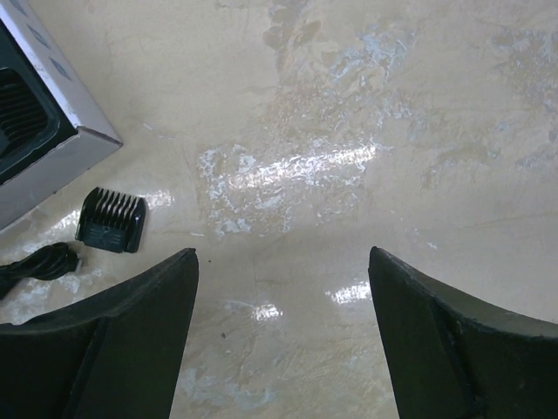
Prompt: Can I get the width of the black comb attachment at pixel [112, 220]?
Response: 5.1 centimetres.

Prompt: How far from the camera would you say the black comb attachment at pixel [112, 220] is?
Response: 27.7 centimetres.

